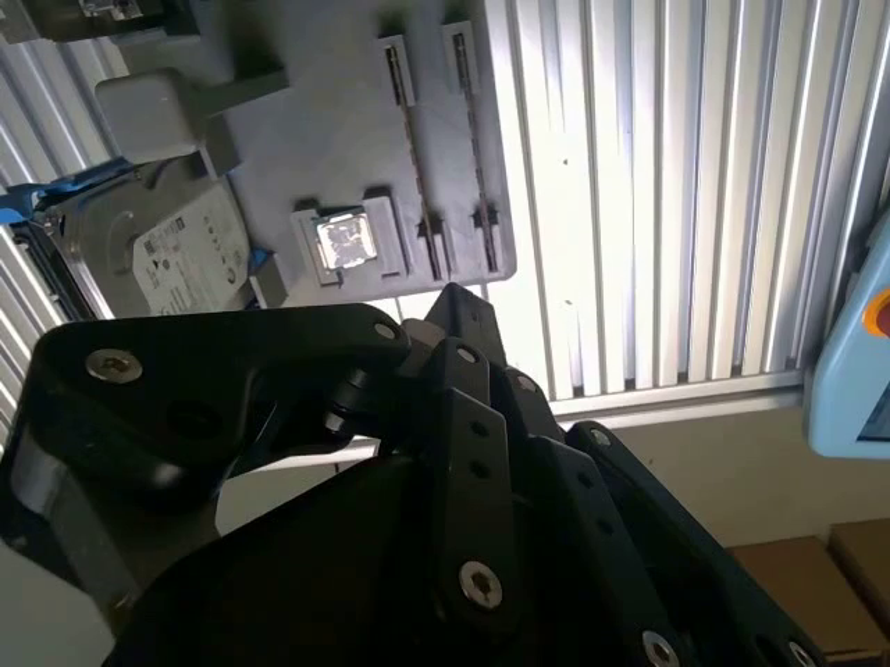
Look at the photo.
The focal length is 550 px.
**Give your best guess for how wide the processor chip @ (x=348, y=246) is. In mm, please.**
Approximately 35 mm

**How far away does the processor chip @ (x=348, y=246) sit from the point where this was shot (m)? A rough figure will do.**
Approximately 0.36 m

